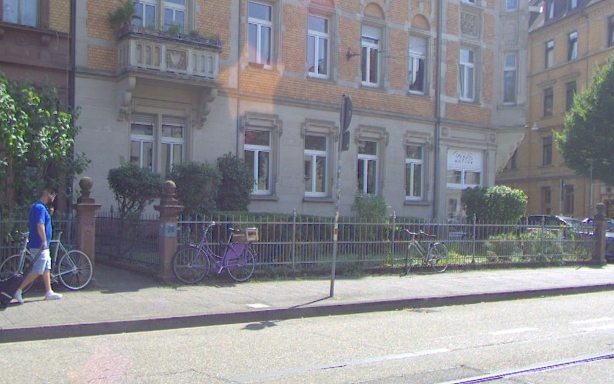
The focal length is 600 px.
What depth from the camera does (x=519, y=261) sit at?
18152mm

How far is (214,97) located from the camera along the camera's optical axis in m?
18.7

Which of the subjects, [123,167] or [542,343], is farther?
[123,167]

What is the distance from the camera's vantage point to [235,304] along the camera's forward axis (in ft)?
30.6

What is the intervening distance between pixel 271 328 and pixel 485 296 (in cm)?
609

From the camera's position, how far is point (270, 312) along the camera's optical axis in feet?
31.1

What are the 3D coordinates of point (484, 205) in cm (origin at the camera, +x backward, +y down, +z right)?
(-2224, 47, 598)

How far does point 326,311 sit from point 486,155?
18907mm

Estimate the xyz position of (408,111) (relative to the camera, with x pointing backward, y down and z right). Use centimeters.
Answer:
(-2423, -295, 373)

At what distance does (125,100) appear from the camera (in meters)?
16.7

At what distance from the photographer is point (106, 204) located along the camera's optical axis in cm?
1636

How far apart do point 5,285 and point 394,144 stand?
17.9 metres

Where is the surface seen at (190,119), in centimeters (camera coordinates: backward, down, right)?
(-1803, -211, -354)

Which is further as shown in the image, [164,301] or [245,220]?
[245,220]

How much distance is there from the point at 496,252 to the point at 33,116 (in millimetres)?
13453

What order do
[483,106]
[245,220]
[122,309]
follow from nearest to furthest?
1. [122,309]
2. [245,220]
3. [483,106]

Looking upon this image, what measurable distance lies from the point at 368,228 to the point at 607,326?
23.0ft

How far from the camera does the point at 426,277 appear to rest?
13691 mm

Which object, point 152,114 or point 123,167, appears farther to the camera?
point 152,114

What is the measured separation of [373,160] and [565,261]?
289 inches

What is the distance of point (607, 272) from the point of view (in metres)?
17.0

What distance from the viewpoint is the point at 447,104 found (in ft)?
84.2

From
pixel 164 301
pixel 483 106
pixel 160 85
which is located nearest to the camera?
pixel 164 301
